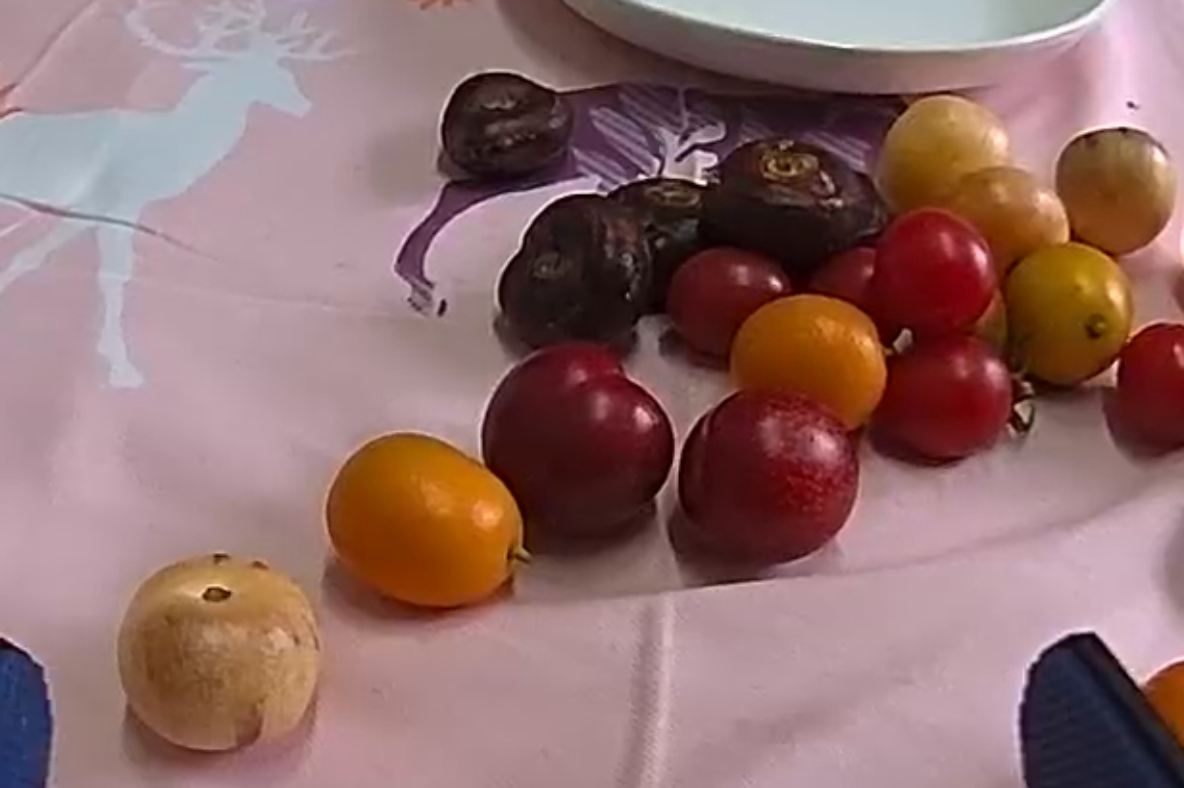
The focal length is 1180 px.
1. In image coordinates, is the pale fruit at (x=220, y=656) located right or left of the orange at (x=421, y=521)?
left
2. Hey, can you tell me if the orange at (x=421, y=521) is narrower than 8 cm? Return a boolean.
true
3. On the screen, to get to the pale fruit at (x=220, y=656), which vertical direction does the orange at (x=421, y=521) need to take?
down
